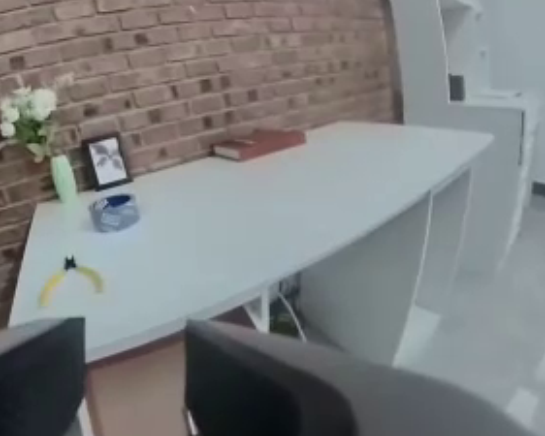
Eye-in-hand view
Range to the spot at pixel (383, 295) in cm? approximately 96.0 cm
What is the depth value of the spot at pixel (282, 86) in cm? approximately 106.9 cm
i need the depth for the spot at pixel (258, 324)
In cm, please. approximately 47.3 cm
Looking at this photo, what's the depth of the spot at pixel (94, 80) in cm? approximately 62.6 cm
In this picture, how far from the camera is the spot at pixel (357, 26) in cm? approximately 129.1 cm
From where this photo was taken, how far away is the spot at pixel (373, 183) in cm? approximately 60.8 cm
